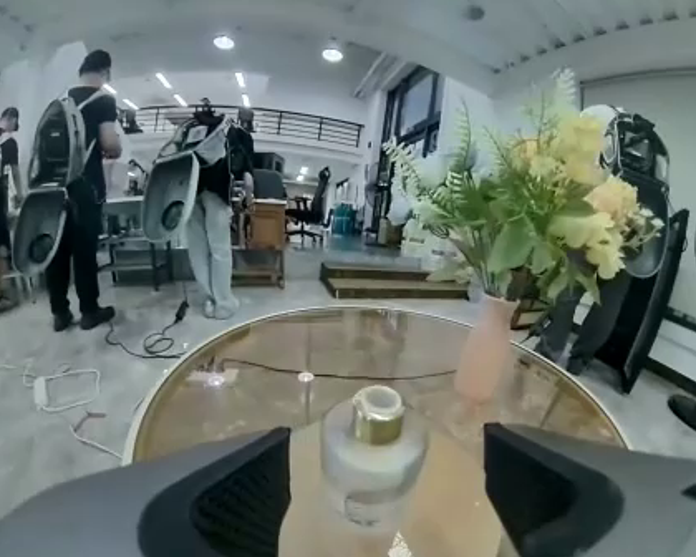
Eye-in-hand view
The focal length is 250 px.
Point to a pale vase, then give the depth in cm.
(x=489, y=350), 26.4 cm
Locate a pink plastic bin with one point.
can't see any pink plastic bin
